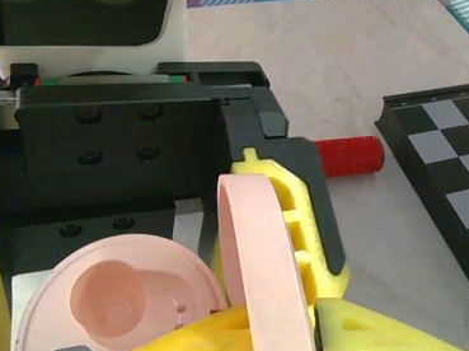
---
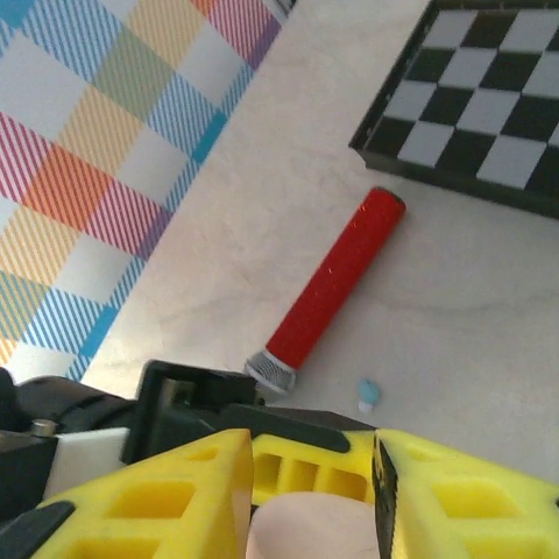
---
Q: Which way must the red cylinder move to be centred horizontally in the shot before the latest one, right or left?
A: Left
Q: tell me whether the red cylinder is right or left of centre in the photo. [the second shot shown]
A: Right
